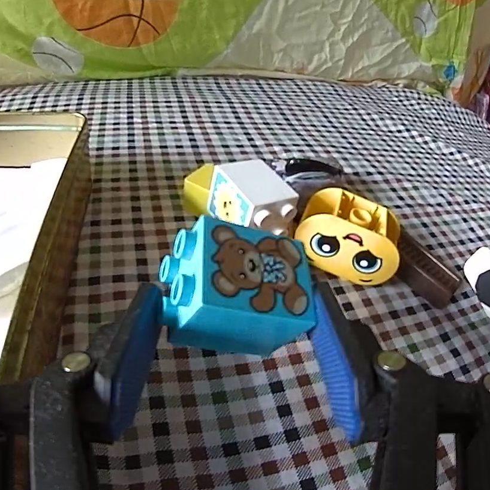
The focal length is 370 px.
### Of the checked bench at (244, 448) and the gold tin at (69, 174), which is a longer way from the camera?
The gold tin is farther.

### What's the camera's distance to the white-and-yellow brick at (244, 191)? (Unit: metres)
About 0.184 metres.

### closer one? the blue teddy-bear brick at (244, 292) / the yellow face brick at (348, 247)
The blue teddy-bear brick, by the look of it.

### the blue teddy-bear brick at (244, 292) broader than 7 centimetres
no

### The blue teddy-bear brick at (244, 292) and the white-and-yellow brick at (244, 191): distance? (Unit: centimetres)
9.1 centimetres or so.

